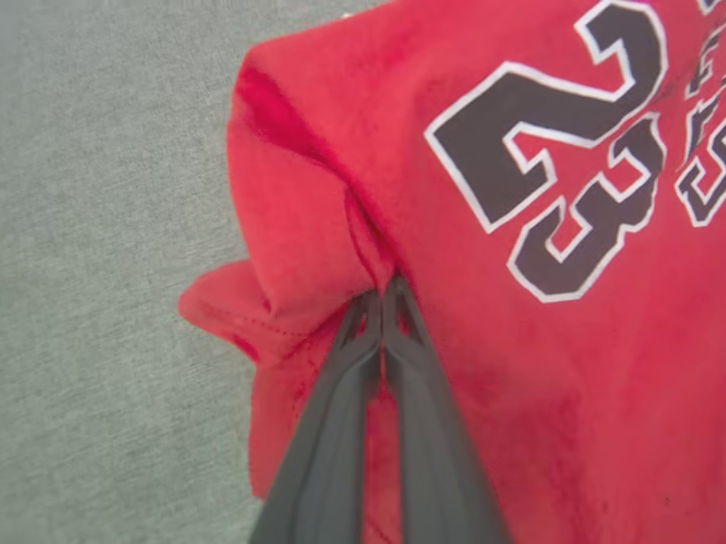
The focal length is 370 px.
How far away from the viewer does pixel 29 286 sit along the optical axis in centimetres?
16.1

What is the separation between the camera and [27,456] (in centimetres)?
14.6

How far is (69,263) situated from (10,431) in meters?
0.067

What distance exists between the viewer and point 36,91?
0.190m

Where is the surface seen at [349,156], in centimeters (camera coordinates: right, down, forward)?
(-0.4, -3.2, 10.1)

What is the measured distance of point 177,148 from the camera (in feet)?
0.567

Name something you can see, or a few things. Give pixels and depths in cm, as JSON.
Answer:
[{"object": "garment", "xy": [639, 339], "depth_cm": 14.0}]

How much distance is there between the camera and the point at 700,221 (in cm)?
15.0

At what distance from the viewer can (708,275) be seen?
146mm

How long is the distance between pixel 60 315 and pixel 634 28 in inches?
9.29

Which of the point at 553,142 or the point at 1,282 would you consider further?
the point at 1,282

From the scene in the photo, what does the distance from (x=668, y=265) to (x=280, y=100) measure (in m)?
0.169

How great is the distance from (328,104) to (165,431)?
0.430 feet

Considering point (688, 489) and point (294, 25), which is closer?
point (688, 489)

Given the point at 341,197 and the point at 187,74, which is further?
the point at 187,74

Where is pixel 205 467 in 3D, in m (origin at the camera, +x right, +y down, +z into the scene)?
(-0.058, 0.072, 0.142)

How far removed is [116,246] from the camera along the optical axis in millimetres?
162

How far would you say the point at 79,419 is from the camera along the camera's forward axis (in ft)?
0.483
